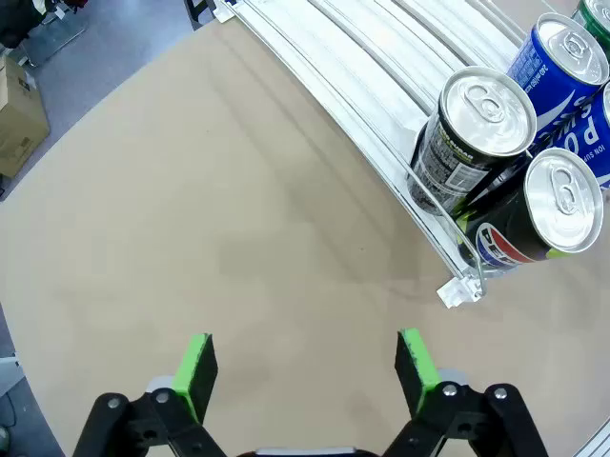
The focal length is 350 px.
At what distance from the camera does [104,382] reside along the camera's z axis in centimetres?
26.5

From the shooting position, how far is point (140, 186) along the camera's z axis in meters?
0.294

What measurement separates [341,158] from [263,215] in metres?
0.079

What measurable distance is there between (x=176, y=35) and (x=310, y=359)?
171.7 centimetres

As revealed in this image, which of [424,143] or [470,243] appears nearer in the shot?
[424,143]

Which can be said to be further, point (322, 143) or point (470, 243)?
point (322, 143)

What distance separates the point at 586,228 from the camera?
127 mm

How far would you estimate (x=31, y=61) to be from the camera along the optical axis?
159.0 centimetres

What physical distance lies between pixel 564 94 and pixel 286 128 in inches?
8.52

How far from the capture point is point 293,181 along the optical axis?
0.909 feet

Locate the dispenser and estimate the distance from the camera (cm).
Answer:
(362, 39), 29.0 cm

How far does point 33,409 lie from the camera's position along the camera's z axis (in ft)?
3.751

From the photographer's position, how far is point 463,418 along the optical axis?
0.086m

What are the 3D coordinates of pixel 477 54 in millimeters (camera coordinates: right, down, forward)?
(166, -172, 275)

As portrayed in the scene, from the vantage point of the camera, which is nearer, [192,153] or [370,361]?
[370,361]

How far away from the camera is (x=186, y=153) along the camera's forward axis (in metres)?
0.294

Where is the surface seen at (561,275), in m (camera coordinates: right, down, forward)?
(0.220, 0.039, 0.237)

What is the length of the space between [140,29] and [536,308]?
2017 millimetres
